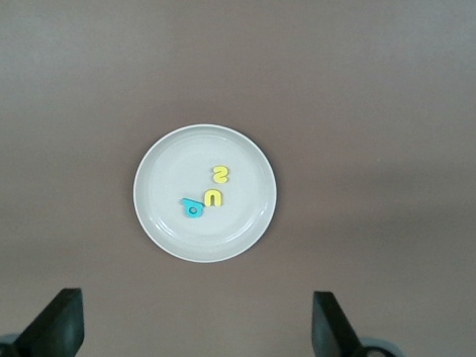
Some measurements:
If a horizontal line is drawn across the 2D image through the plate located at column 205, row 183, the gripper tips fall below it.
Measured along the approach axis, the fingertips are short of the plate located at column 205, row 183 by 16 in.
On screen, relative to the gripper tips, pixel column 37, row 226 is higher.
